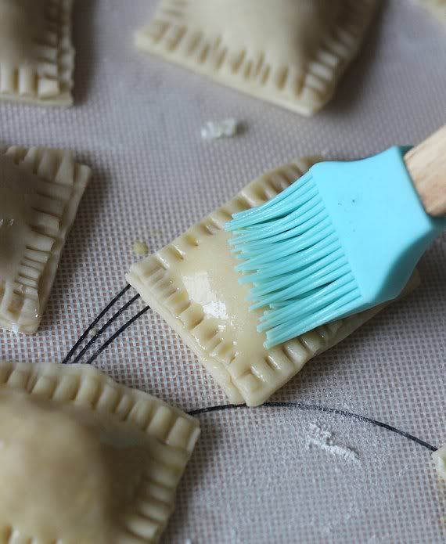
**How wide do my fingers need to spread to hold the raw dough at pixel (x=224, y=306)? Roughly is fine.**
2 inches

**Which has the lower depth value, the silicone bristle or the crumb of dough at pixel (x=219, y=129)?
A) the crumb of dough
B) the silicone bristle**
B

